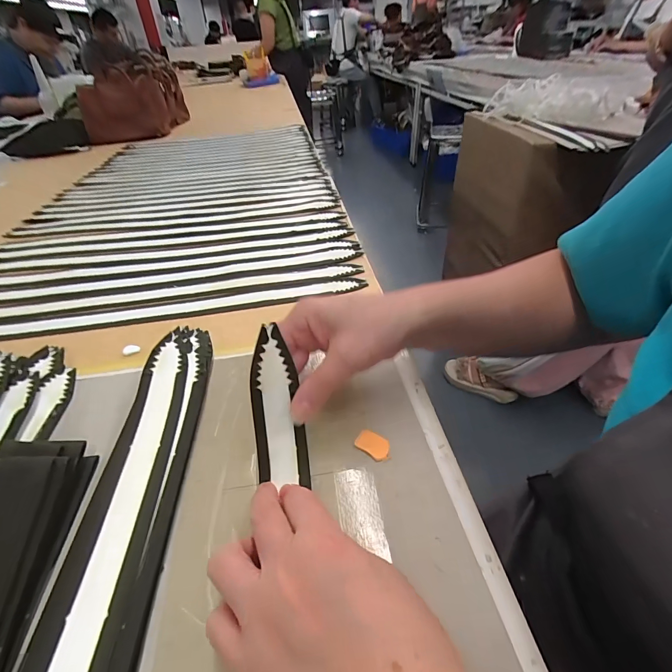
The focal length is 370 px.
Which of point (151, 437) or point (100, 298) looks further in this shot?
point (100, 298)

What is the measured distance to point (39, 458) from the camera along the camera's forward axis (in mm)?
248

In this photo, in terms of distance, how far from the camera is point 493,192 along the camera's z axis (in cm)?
153.5

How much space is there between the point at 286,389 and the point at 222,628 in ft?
0.456

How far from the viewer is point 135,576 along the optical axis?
8.27 inches

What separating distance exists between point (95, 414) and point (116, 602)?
17.1 centimetres

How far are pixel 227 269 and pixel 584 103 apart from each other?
4.244 feet

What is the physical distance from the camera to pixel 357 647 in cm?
14.8

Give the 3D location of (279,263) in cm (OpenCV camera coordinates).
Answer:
(-7.7, -9.9, 50.2)

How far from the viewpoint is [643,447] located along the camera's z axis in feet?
0.615

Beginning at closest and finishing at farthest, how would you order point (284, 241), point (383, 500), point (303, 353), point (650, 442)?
1. point (650, 442)
2. point (383, 500)
3. point (303, 353)
4. point (284, 241)

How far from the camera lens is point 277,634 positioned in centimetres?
16.0

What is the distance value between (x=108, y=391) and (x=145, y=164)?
929 mm

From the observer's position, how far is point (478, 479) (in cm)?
86.4

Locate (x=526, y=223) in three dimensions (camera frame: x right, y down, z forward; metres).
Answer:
(0.778, -0.457, 1.514)

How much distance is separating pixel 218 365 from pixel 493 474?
2.481ft

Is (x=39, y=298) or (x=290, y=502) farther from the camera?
(x=39, y=298)

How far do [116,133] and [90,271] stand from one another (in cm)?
96.9

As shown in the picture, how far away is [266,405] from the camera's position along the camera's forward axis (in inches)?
10.58

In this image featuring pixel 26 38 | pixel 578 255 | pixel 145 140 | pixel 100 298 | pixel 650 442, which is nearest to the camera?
pixel 650 442

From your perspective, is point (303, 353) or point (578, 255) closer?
point (303, 353)

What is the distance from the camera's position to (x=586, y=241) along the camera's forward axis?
30.4cm

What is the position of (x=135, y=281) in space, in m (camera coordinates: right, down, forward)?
(-0.263, -0.072, 0.486)
